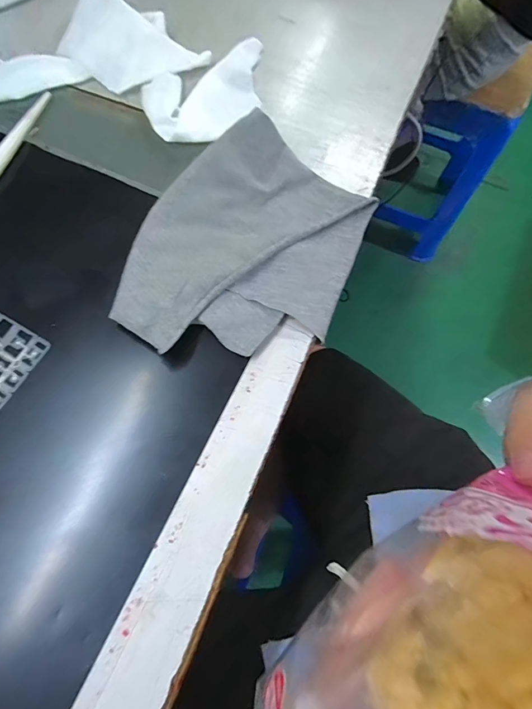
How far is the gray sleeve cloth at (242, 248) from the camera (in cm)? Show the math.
Edge pixels: (266, 115), (119, 326)
True span ≈ 17.2 cm
Apparent span = √((266 − 119)² + (326 − 115)²) = 257 px
Focal length ≈ 370 px
Distance from the camera = focal length × true span ÷ apparent span = 370 × 17.2 ÷ 257 = 24.8 cm
